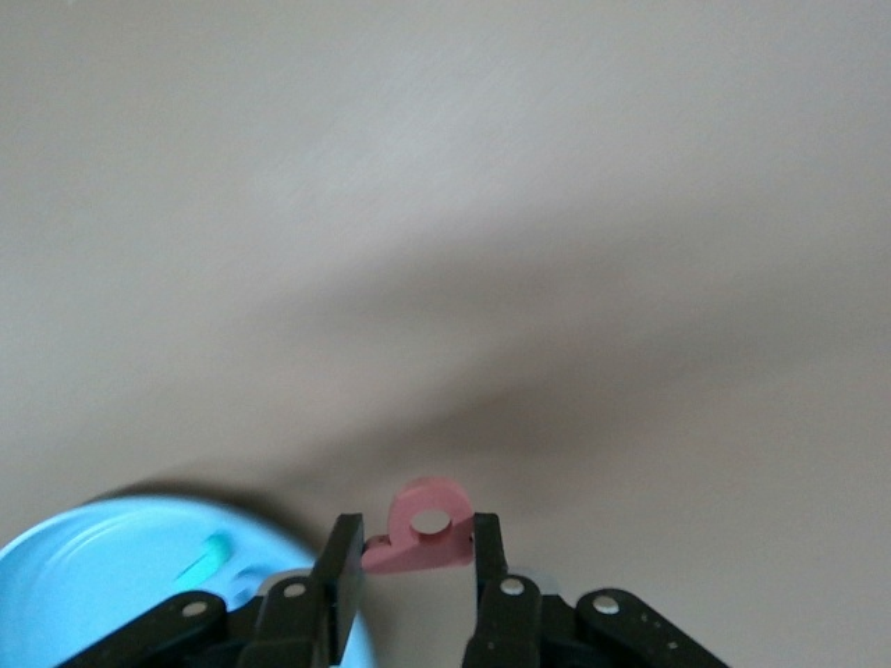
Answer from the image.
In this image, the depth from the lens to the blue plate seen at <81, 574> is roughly 265 mm.
